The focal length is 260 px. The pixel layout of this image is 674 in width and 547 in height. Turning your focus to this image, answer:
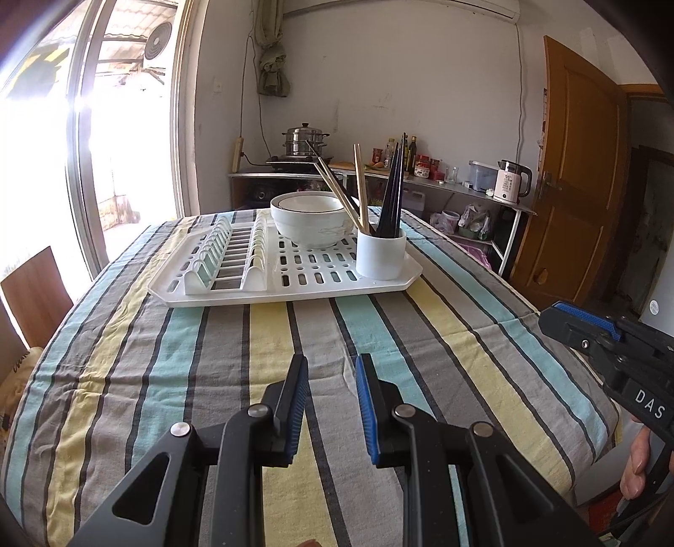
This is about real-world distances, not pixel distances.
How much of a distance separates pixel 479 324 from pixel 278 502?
0.298 metres

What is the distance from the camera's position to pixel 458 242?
1.573 metres

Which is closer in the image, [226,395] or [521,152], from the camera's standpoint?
[226,395]

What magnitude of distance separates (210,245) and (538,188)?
1636mm

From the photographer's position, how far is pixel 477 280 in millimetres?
396

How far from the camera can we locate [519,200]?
3.707 ft

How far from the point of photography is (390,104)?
4.483 feet

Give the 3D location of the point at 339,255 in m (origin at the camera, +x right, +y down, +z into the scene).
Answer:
(0.009, -0.065, 0.425)

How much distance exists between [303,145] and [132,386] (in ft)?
5.138

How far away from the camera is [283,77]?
4.492 feet

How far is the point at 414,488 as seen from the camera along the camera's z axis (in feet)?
0.155

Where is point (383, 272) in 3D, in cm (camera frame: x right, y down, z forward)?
(6.7, -3.0, 34.2)

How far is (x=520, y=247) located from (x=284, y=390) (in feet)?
5.546

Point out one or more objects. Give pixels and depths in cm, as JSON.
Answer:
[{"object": "cup", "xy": [381, 253], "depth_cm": 32.7}, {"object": "rack", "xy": [210, 296], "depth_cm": 29.3}]

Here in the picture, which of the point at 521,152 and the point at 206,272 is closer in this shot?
the point at 206,272

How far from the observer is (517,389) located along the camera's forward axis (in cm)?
20.7

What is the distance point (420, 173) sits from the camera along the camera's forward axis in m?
1.417

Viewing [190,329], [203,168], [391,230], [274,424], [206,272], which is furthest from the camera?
[203,168]
